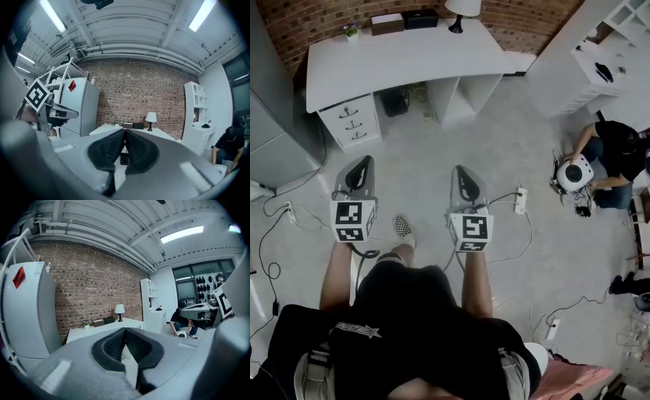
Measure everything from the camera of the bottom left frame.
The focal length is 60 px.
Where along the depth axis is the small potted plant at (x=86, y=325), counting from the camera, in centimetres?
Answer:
roughly 80.8 centimetres
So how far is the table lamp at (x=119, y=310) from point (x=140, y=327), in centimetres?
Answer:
roughly 52.7 centimetres
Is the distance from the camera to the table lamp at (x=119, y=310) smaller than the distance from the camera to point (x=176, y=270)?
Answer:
yes
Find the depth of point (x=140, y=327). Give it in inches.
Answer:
roughly 41.8 inches
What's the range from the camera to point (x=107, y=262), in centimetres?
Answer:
roughly 130.8 centimetres
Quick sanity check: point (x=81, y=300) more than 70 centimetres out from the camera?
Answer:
yes
